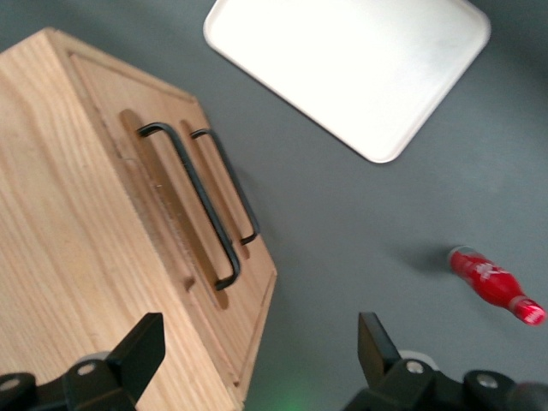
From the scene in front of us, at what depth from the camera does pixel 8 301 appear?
0.281 m

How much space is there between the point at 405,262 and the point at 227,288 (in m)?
0.364

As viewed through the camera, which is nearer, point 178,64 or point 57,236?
point 57,236

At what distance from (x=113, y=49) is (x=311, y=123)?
362 mm

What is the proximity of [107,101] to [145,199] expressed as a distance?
0.090 metres

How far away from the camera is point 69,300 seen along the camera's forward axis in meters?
0.273

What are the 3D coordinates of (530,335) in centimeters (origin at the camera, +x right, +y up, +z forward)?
(45.3, -23.2, 58.7)

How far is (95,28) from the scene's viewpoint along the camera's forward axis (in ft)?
1.831

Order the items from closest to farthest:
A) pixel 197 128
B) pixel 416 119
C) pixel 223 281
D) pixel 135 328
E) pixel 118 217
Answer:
pixel 135 328 → pixel 118 217 → pixel 223 281 → pixel 197 128 → pixel 416 119

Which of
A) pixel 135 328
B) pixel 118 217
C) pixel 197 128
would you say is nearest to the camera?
pixel 135 328

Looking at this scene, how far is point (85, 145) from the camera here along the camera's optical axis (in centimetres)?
24.5

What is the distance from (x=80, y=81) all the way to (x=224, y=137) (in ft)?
1.079

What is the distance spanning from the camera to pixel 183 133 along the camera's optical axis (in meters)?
0.422

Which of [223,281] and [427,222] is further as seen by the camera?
[427,222]

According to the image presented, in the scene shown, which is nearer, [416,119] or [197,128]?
[197,128]

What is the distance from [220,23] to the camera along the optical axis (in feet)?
1.768

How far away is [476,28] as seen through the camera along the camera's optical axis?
0.510m

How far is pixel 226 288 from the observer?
35.0 centimetres

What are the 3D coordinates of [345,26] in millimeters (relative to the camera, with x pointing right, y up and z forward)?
(108, 287, 525)

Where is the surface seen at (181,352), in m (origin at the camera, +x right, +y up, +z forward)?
(-0.079, -0.120, 0.269)

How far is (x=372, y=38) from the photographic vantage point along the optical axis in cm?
52.5

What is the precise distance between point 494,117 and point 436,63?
129 mm

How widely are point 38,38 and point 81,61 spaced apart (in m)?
0.032
